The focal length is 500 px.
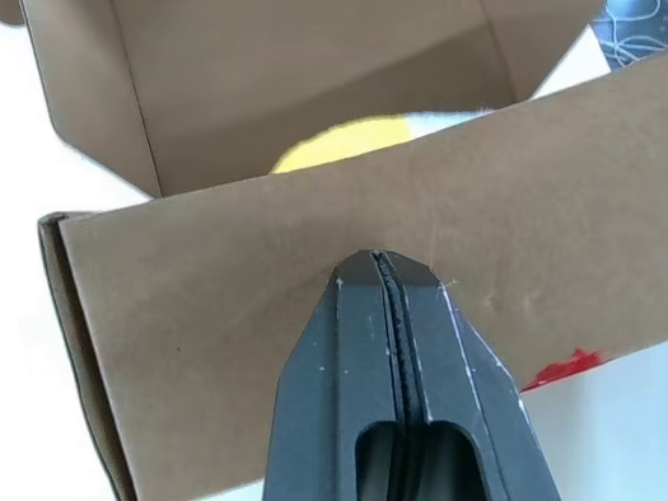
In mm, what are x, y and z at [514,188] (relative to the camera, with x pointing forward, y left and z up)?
(107, -39, 13)

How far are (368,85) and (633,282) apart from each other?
15.7 cm

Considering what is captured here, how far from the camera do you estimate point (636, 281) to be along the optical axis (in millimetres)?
111

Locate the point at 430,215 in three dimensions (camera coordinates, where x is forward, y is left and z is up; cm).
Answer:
(10.6, -2.0, 0.7)

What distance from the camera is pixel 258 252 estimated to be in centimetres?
10.3

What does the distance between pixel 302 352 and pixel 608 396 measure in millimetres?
97

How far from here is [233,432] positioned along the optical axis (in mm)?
103

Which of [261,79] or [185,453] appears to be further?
[261,79]

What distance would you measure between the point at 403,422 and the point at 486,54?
0.768 ft

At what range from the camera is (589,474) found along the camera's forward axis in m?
0.132

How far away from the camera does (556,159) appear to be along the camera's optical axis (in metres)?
0.107

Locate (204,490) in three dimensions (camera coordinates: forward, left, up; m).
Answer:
(0.106, 0.027, -0.050)

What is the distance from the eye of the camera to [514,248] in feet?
0.351

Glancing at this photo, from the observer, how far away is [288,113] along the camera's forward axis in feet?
0.711

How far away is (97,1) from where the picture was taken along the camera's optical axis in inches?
8.27

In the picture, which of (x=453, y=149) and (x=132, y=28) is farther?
(x=132, y=28)

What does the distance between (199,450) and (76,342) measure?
3.3 centimetres

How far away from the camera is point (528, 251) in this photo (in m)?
0.107

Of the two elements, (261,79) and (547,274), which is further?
(261,79)
